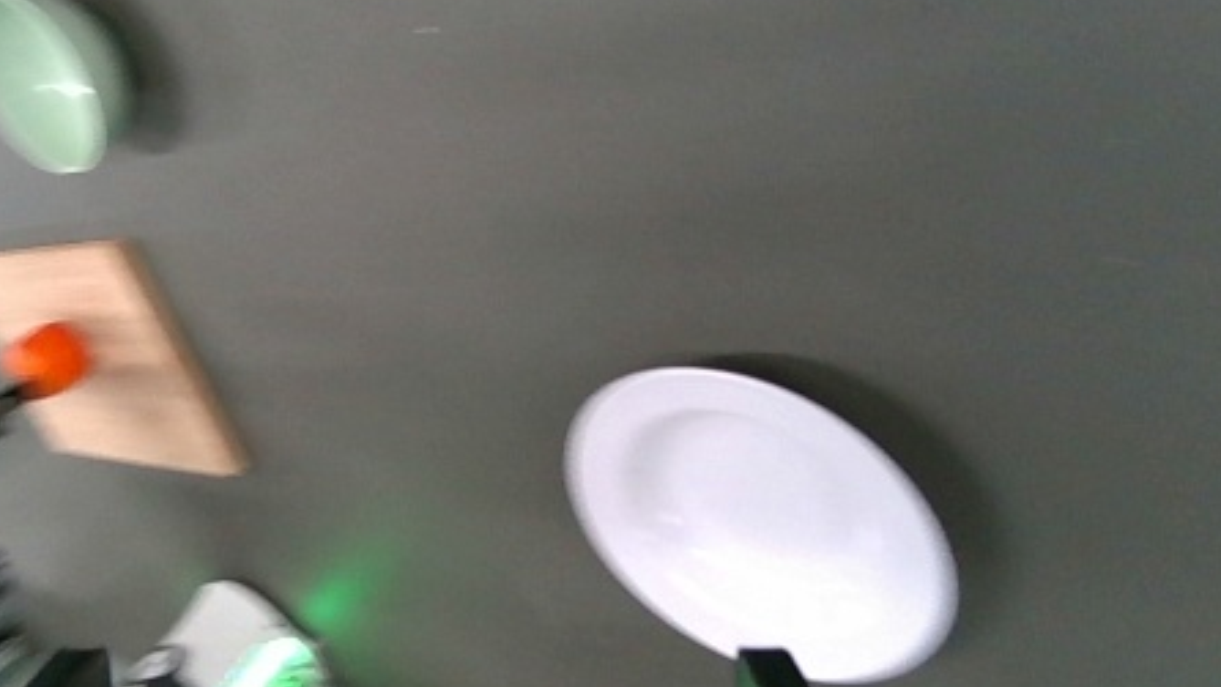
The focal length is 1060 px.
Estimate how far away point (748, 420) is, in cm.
56.9
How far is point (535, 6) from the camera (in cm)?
52.9
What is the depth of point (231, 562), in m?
1.10
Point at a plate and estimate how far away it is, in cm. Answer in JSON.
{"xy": [743, 510], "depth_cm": 61.8}
